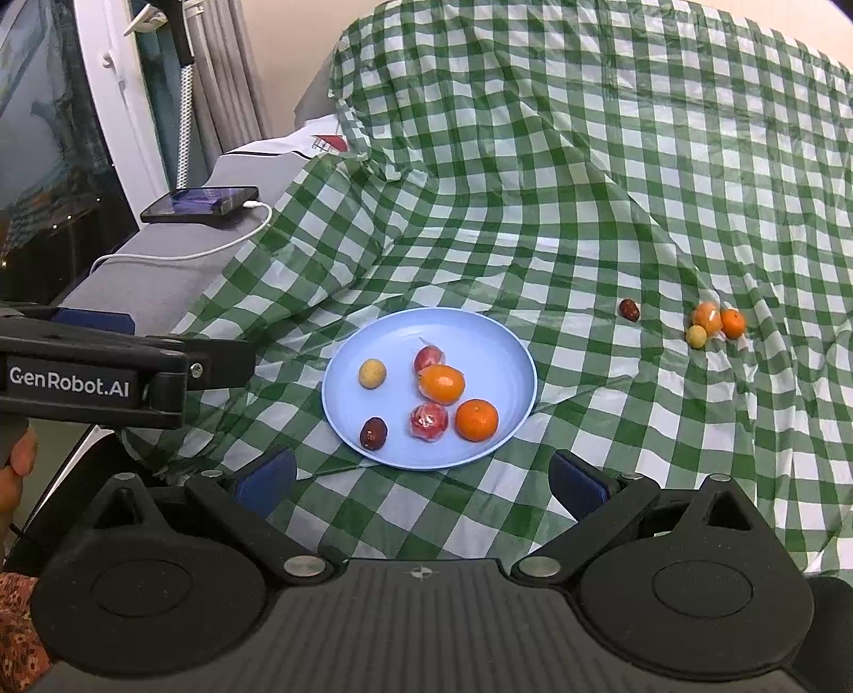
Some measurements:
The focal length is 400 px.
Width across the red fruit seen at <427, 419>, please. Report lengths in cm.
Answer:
3.2cm
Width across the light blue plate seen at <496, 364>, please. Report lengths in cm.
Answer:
19.5cm
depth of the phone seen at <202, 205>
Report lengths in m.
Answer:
0.388m
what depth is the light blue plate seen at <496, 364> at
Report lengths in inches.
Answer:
15.2in
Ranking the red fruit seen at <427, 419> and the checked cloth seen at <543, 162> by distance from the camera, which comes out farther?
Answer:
the checked cloth
